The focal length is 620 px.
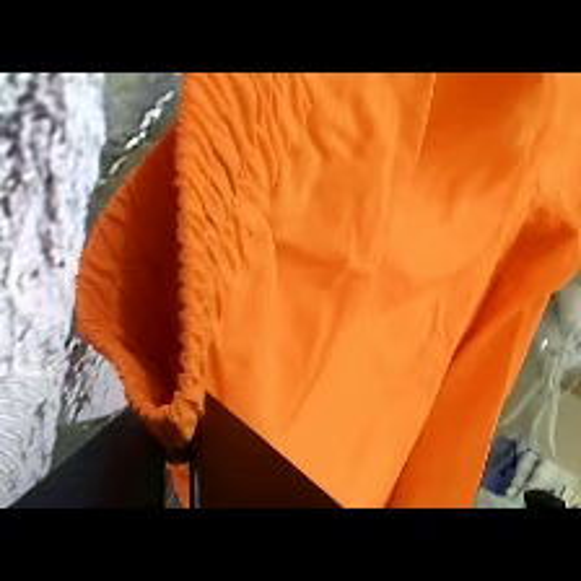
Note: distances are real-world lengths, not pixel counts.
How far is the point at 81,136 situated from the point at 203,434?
0.316ft

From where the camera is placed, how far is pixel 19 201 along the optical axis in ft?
0.562

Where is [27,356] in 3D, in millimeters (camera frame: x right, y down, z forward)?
(-76, 18, 195)

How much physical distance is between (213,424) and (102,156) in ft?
0.304

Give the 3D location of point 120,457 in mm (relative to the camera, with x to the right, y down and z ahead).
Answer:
(-27, 29, 115)

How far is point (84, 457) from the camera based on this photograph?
0.115m

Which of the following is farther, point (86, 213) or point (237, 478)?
point (86, 213)

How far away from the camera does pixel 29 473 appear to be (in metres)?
0.217

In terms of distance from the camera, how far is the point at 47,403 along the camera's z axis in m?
0.209

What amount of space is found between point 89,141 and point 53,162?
0.040ft

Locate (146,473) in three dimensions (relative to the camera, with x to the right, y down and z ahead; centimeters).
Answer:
(-2.4, 3.4, 12.1)

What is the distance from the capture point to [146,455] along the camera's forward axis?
12.1cm

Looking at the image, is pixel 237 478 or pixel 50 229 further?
pixel 50 229

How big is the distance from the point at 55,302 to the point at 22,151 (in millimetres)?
49

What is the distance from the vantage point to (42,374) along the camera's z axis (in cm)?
20.2

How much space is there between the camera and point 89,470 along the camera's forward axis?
10.9 cm

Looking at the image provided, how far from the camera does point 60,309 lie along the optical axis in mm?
196

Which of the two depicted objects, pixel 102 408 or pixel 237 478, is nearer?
pixel 237 478

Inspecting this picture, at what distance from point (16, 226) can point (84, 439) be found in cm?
9.0

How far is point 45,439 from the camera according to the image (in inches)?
8.46
